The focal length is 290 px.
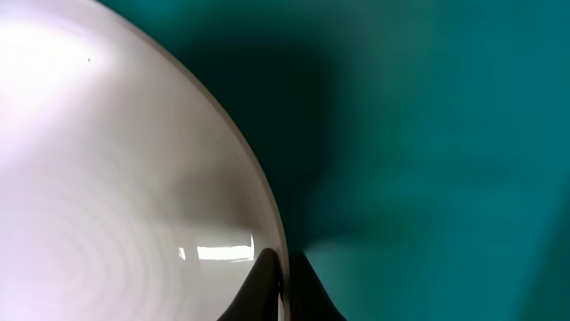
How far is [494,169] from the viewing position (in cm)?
9.5

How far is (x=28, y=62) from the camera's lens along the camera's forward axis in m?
0.09

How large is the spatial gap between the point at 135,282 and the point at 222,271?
0.113 ft

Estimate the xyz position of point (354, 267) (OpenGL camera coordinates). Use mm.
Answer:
(27, -41, -108)

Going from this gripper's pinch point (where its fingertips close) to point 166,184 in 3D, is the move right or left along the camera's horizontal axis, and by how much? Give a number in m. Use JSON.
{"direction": "left", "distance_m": 0.039}

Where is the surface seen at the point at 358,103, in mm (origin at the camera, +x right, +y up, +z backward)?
(24, 17, -90)

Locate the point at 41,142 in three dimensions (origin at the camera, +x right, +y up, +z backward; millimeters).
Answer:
(-81, 6, -96)

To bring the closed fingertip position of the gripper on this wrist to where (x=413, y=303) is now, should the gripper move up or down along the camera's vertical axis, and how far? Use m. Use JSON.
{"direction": "down", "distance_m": 0.021}

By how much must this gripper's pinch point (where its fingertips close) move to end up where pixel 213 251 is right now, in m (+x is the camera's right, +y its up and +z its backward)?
(-0.024, 0.002, -0.008)

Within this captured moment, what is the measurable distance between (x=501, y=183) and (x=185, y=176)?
107mm

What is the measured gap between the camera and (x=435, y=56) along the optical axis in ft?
0.28

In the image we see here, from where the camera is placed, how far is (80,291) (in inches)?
4.37

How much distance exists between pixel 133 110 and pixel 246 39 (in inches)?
1.66

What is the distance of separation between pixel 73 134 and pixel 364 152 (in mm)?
96

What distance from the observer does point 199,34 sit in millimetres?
86

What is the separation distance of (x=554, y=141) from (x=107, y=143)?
145mm

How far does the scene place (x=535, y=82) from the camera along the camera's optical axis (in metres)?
0.09

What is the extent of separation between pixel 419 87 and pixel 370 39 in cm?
2.1

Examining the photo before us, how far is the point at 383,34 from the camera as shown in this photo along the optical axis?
8.4 cm

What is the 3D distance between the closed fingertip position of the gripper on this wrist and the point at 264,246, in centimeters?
1.0

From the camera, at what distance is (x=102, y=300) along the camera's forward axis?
11.2 centimetres

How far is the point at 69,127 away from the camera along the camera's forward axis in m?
0.09
